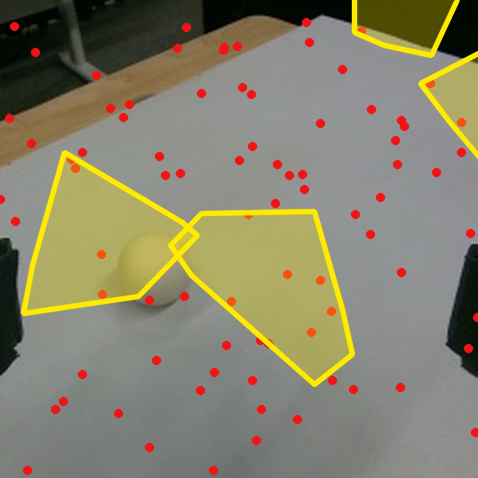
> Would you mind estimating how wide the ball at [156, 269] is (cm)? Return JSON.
{"result_cm": 4}
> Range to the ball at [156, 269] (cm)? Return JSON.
{"result_cm": 22}
